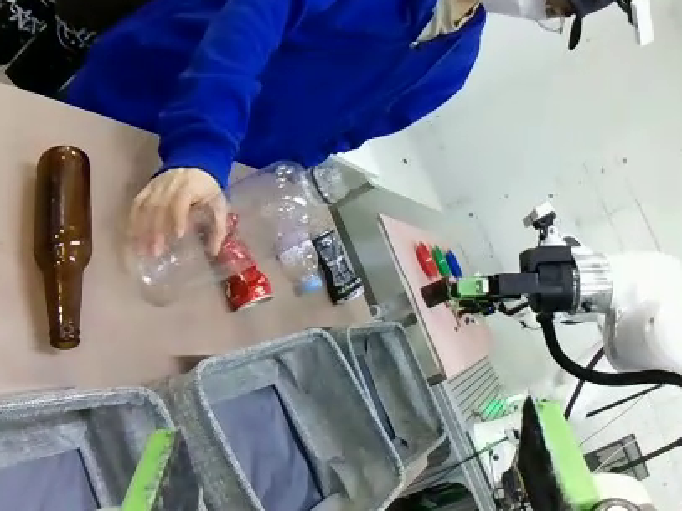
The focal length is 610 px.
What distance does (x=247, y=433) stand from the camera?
0.668 metres

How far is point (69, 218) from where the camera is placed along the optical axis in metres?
0.503

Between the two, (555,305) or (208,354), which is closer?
(208,354)

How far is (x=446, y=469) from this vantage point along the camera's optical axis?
2000 millimetres

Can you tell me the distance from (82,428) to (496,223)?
10.136 ft

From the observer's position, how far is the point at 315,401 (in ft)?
2.521

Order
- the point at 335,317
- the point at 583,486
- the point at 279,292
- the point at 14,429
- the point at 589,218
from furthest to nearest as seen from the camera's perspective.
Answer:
1. the point at 589,218
2. the point at 335,317
3. the point at 279,292
4. the point at 14,429
5. the point at 583,486

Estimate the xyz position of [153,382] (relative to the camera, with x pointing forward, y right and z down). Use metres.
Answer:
(0.568, -0.184, 0.124)

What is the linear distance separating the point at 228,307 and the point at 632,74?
3.116 meters

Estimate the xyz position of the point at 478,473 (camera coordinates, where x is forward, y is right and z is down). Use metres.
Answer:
(1.891, 0.457, 0.719)

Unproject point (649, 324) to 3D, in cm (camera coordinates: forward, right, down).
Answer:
(73.2, 40.8, 8.9)

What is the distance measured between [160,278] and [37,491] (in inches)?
11.17

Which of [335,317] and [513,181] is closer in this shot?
[335,317]

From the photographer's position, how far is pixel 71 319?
1.559ft

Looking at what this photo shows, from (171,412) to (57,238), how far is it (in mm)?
183

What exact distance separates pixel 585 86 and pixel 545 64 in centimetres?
27.3

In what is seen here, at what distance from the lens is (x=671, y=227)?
2912 mm

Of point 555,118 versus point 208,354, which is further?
point 555,118

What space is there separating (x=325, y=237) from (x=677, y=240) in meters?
2.576

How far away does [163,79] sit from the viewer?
816 millimetres

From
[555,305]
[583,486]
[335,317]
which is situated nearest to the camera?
[583,486]

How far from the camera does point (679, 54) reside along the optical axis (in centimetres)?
294.9

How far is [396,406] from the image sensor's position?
1.054 m
